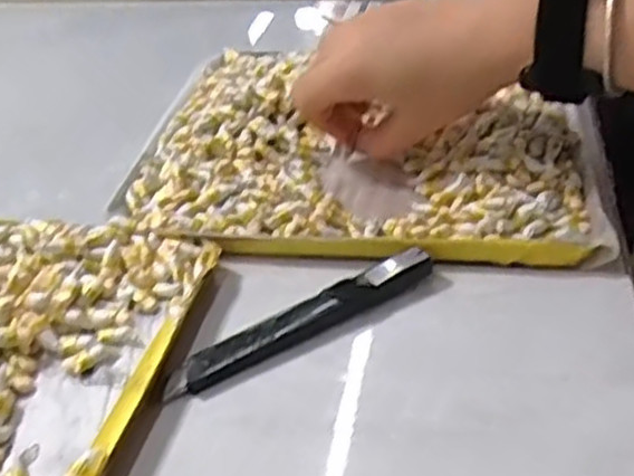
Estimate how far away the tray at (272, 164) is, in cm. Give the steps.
Edges: (107, 205), (617, 238)
Physical size ≈ 28.6 cm
Size in pixels = √((617 - 107)² + (238 - 205)²) = 511 px
Focal length ≈ 800 px
Depth = focal length × physical size / size in pixels = 800 × 28.6 / 511 = 44.8 cm
